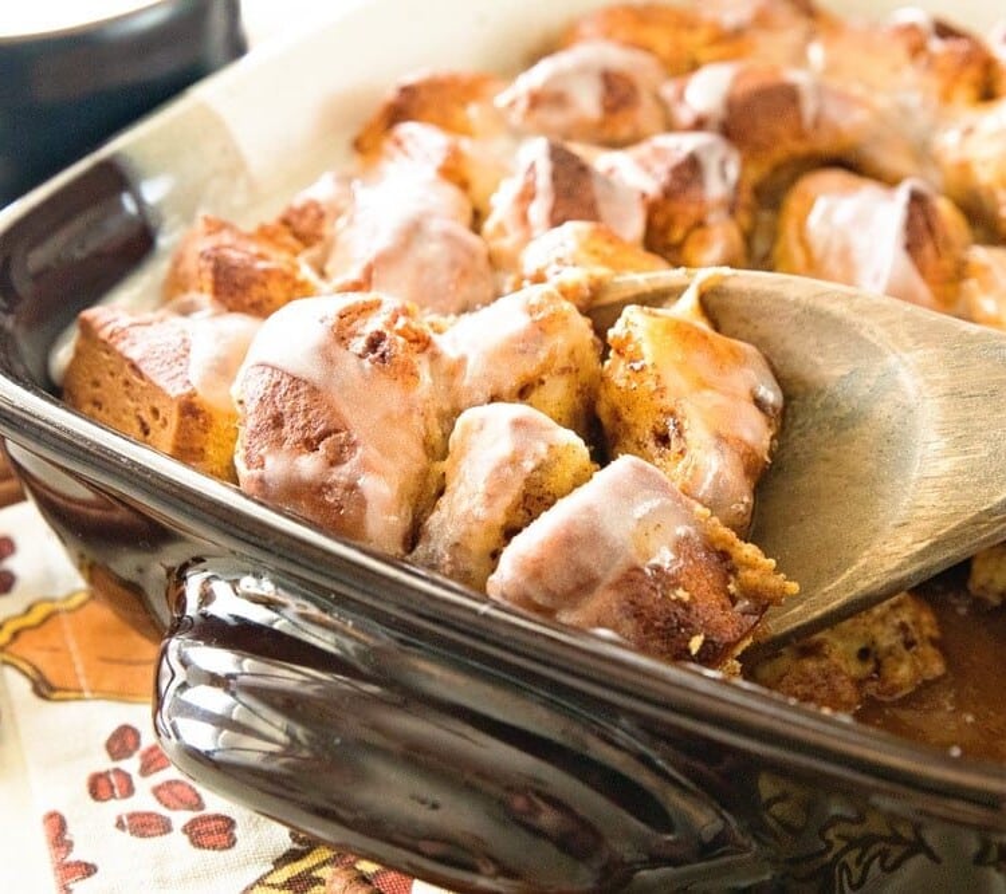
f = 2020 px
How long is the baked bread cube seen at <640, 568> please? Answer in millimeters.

about 38 millimetres

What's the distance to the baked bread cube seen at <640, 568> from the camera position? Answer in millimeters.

about 280 millimetres

